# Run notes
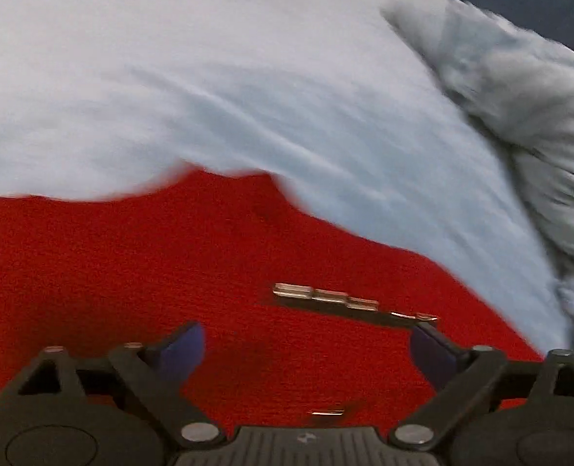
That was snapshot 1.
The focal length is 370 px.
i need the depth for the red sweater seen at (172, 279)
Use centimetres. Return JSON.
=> {"result_cm": 26.3}
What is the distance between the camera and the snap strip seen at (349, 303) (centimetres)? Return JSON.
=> {"result_cm": 30.8}
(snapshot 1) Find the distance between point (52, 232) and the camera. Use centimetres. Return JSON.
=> {"result_cm": 24.0}
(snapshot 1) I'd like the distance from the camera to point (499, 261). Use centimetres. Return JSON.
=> {"result_cm": 44.7}
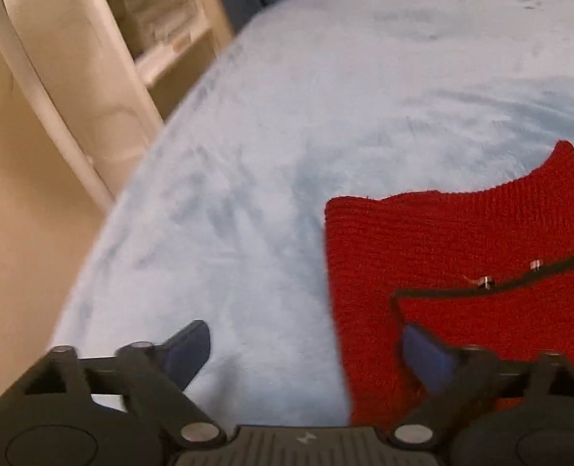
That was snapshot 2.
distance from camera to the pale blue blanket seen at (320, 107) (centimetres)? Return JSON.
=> {"result_cm": 40.0}
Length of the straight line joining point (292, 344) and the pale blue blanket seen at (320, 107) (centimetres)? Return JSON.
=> {"result_cm": 28.9}
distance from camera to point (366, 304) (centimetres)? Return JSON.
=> {"result_cm": 18.0}
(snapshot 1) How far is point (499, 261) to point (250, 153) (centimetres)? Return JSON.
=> {"result_cm": 36.7}
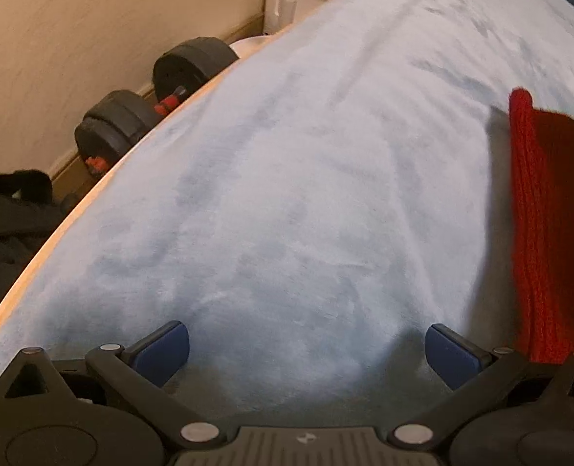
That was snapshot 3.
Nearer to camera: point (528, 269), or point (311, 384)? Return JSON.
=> {"result": "point (311, 384)"}
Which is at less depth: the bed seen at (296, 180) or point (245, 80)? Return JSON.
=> {"result": "bed seen at (296, 180)"}
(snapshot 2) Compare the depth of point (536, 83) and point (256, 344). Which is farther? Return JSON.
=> {"result": "point (536, 83)"}
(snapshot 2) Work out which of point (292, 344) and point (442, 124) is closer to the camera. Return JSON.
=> {"result": "point (292, 344)"}
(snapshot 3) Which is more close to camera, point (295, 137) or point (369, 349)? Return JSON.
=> {"result": "point (369, 349)"}
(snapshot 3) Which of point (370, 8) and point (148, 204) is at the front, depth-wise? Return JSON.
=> {"result": "point (148, 204)"}
